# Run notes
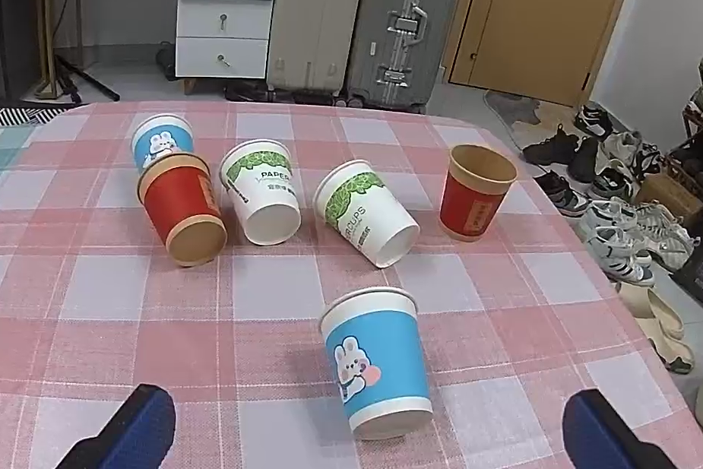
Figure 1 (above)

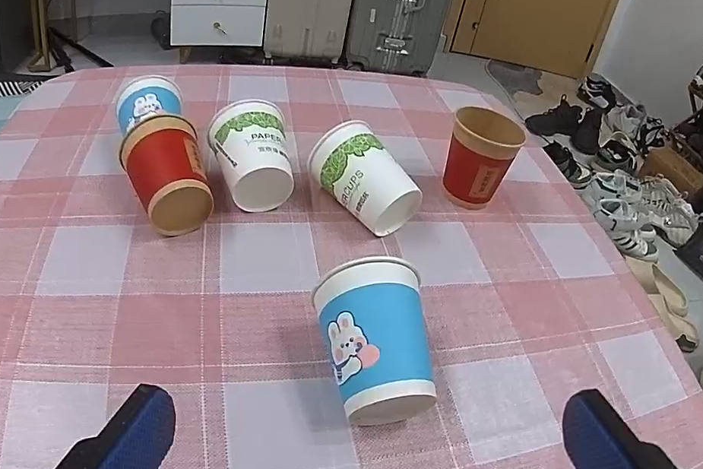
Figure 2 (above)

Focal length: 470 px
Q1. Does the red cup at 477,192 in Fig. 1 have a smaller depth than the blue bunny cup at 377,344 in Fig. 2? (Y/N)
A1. N

